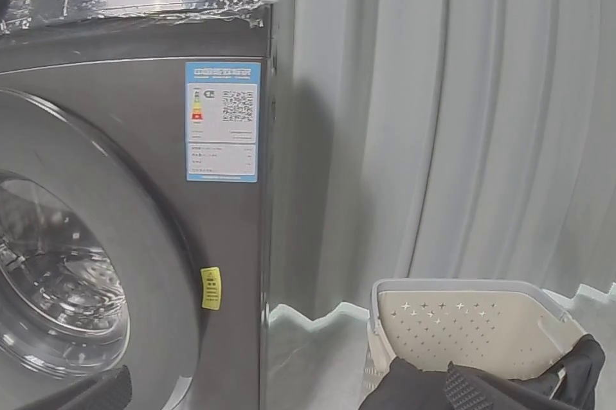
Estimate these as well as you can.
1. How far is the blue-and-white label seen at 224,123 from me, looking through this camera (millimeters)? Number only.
299
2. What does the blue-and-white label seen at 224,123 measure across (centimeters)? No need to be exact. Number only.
7
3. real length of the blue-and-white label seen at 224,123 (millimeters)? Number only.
112
